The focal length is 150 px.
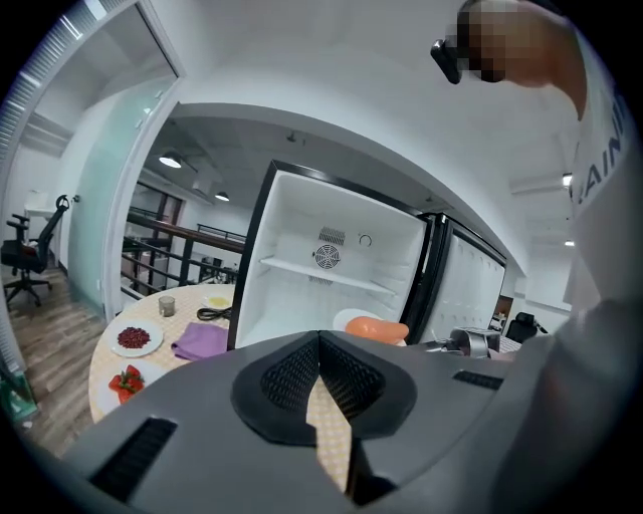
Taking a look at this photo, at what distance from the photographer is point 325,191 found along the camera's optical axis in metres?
0.299

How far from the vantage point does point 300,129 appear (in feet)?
3.577

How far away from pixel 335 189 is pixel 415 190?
3380 mm

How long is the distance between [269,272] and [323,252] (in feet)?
0.584

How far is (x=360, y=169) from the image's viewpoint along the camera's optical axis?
2.640 meters

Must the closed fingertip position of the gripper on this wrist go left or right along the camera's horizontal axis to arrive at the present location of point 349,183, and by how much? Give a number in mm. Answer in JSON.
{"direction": "right", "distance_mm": 51}

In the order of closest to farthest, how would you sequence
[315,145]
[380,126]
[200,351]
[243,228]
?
[200,351]
[380,126]
[315,145]
[243,228]

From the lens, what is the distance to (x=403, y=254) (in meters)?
0.364

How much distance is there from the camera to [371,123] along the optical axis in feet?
3.390

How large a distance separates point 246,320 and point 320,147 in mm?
2910

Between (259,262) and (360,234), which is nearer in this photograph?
(259,262)

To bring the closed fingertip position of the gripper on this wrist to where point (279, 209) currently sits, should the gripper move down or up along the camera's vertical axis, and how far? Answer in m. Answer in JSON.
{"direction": "up", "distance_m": 0.171}

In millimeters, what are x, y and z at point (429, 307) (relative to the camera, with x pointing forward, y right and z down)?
(277, 236, 108)

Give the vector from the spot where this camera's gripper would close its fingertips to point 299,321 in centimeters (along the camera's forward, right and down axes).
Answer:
(37.5, -7.5, 16.3)

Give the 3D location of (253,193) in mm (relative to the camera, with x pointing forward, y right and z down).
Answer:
(4240, -2028, -1975)

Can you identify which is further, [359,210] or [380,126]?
[380,126]

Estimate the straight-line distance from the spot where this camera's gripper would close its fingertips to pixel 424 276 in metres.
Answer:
0.289

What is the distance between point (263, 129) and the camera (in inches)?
79.80

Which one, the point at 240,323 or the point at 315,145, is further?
the point at 315,145

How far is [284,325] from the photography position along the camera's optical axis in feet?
1.480

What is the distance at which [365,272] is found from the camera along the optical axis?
506 millimetres

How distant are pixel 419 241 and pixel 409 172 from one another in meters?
1.406

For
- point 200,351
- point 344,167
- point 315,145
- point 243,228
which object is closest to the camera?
point 200,351

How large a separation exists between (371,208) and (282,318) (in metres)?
0.424

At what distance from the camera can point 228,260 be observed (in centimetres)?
474.0

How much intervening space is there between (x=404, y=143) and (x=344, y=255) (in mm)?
1398

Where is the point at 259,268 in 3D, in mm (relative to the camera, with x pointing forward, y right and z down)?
(327, -135, 25)
